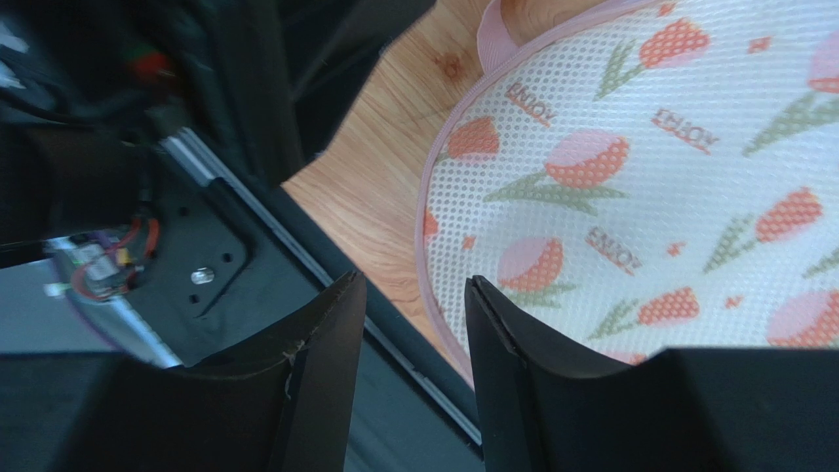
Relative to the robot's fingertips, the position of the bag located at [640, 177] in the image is higher.
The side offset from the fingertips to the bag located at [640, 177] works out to 0.083 m right.
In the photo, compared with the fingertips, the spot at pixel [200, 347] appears lower.
